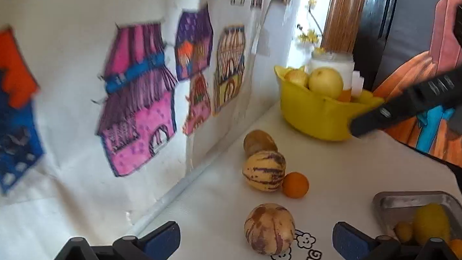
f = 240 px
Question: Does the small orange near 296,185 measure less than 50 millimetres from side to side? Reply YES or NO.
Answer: YES.

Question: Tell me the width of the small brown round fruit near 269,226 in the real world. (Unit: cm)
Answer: ~4.6 centimetres.

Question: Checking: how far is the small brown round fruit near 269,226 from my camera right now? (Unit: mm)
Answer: ~205 millimetres.

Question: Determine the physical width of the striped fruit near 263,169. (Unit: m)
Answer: ~0.050 metres.

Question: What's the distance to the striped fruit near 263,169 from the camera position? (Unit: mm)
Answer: ~273 millimetres.

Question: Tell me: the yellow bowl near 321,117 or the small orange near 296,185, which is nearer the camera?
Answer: The small orange.

